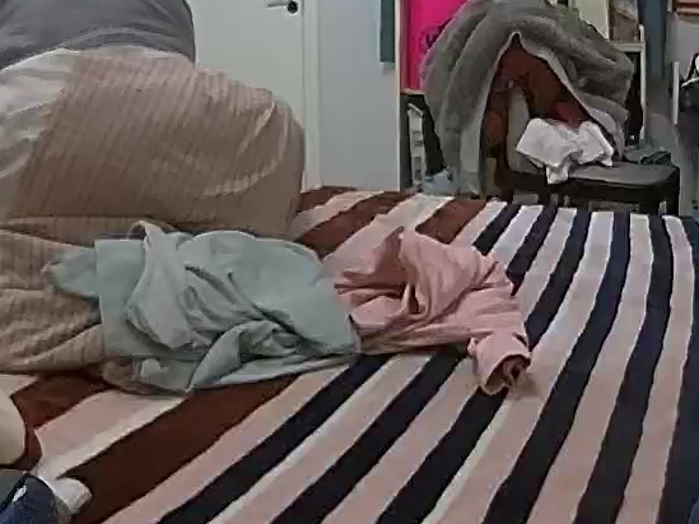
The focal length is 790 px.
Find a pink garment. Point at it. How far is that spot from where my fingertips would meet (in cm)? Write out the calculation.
Where the fingertips would meet: at (373, 481), depth ≈ 12.9 cm
Pink garment: at (416, 295), depth ≈ 86.3 cm
Forward = object depth − fingertip depth = 86.3 − 12.9 = 73.4 cm
Right of the fingertips ≈ 5.4 cm
Down from the fingertips ≈ -0.3 cm
Straight-line distance = √(forward² + right² + down²) = √(73.4² + 5.4² + (-0.3)²) = 73.6 cm
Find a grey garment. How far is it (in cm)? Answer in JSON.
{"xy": [225, 306], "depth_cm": 80.3}
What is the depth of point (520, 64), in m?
2.071
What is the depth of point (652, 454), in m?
0.633
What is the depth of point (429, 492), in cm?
59.2
